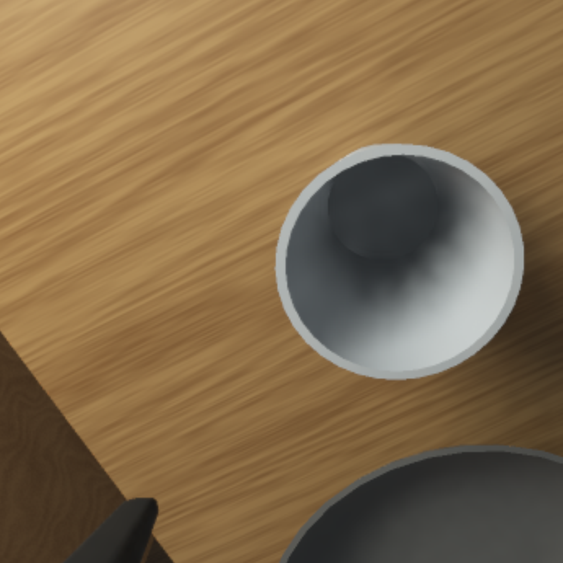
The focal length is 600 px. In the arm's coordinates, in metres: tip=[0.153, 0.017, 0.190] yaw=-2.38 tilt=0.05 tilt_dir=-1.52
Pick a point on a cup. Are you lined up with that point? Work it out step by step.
Cup: pixel (398, 261)
Spot straight below the gripper: (378, 257)
Offset right in the picture: about 0.009 m
Offset up in the picture: about -0.001 m
Picture right, in the arm's axes = (cos(yaw), sin(yaw)) = (cos(-2.38), sin(-2.38)) = (-0.724, -0.690)
Picture up, in the arm's axes = (-sin(yaw), cos(yaw)) = (0.690, -0.724)
Move = offset right * picture right + offset up * picture up = 0.009 * (-0.724, -0.690) + (-0.001) * (0.690, -0.724) = (-0.007, -0.005) m
Target = tip + move = (0.153, 0.017) + (-0.007, -0.005) = (0.146, 0.012) m
Length of the move = sqrt((-0.007)^2 + (-0.005)^2) = 0.009 m
Lined up (within 0.02 m)? 0.009 < 0.02, so yes
